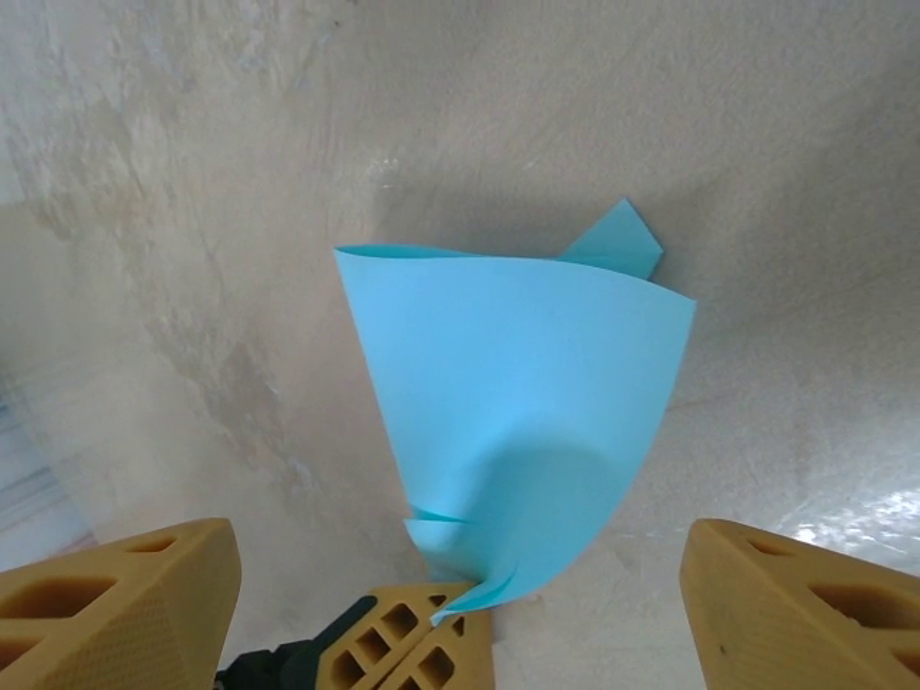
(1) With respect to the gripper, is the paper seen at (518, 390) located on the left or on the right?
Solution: Right.
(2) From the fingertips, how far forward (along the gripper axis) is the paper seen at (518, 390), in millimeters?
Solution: 62 mm.
